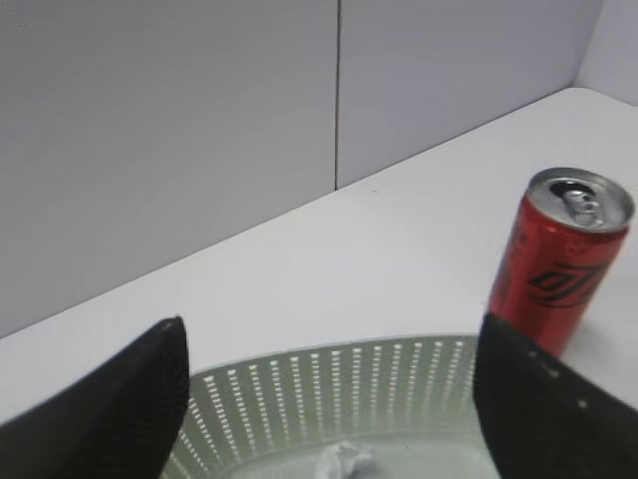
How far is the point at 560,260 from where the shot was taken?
259mm

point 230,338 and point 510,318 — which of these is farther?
point 230,338

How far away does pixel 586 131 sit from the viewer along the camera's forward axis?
577 millimetres

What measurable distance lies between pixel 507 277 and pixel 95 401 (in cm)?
26.1

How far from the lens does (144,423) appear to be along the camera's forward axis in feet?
0.312

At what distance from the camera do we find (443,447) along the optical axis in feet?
0.992

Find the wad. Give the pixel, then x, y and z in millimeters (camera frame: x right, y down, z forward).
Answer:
[343,460], at (13, 141, 295)

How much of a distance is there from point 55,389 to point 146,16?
0.259 m

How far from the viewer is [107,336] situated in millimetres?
376

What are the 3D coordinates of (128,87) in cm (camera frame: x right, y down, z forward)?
(-12.8, -9.0, 32.4)

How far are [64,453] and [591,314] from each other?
398 millimetres

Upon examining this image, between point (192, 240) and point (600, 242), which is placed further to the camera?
point (192, 240)

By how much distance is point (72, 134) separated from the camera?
1.053ft

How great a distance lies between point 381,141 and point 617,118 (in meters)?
0.315

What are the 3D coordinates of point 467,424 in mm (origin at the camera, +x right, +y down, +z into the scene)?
(88, 121, 299)

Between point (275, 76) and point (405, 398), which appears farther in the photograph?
point (275, 76)

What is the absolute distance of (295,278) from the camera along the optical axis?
41.5cm

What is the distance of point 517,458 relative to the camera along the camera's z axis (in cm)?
9.7
